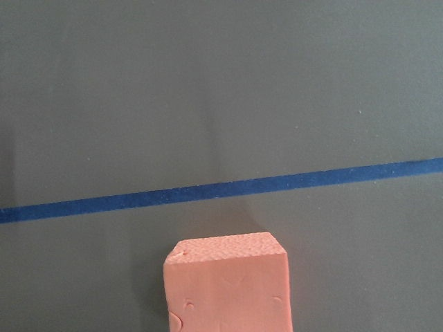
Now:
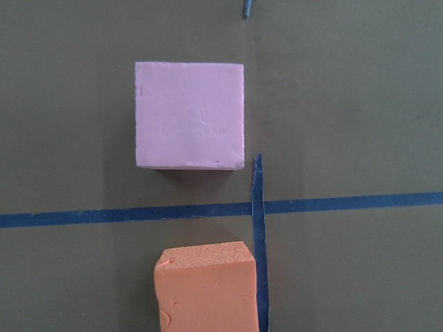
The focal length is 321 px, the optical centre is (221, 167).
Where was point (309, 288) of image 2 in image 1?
[30, 316]
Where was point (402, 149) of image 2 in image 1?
[145, 133]
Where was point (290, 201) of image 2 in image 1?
[4, 209]
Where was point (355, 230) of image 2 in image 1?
[86, 240]
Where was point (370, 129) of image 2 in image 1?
[103, 111]
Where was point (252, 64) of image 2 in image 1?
out of view
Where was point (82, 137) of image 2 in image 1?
out of view
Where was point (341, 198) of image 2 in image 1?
[67, 200]
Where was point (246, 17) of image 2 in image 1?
out of view
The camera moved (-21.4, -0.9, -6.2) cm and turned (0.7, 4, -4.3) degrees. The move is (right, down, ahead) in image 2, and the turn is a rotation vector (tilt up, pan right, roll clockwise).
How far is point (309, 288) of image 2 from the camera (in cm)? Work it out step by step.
Same point in image 1: (30, 316)
Lens distortion: small
With the camera's turn undone = (30, 316) rotated by (-0.7, -4, 4.3) degrees = (-15, 312)
Disparity in x = -15 - 309 = -324 px
Pixels from centre = -15 - 221 = -236 px
Depth = (focal length · move right - pixels from centre · move ahead) / disparity = (321 · (-21.4) - (-236) · (-6.2)) / (-324) = (-6869.4 - 1463.2) / (-324) = -8332.6 / (-324) = 25.7 cm
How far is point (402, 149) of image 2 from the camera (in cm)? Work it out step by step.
Same point in image 1: (145, 133)
Lens distortion: small
With the camera's turn undone = (145, 133) rotated by (-0.7, -4, 4.3) degrees = (124, 130)
Disparity in x = 124 - 402 = -278 px
Pixels from centre = 124 - 221 = -97 px
Depth = (focal length · move right - pixels from centre · move ahead) / disparity = (321 · (-21.4) - (-97) · (-6.2)) / (-278) = (-6869.4 - 601.4) / (-278) = -7470.8 / (-278) = 26.9 cm
